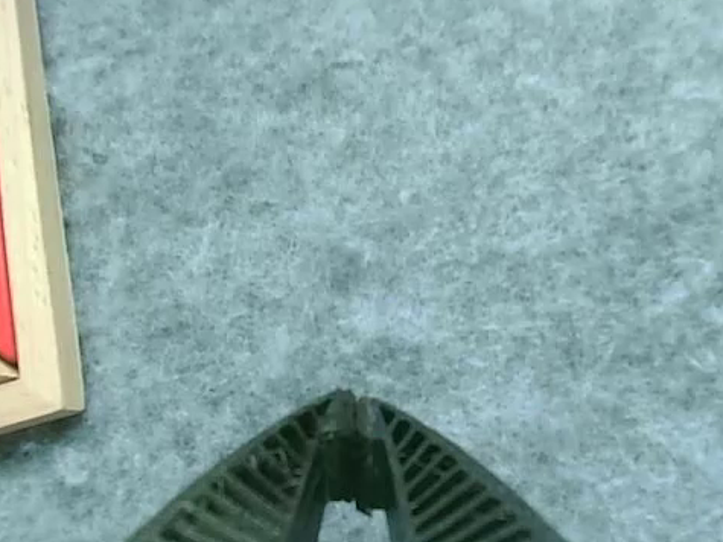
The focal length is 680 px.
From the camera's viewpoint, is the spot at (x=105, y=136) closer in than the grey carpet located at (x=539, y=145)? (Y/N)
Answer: N
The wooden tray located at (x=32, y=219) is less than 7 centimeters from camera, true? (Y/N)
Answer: N
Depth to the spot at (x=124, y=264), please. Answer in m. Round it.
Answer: 0.16 meters
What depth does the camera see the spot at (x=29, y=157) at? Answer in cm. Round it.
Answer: 16 centimeters
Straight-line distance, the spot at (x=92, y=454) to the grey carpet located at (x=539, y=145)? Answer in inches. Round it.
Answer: 5 inches
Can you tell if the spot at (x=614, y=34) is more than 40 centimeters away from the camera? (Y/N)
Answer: N
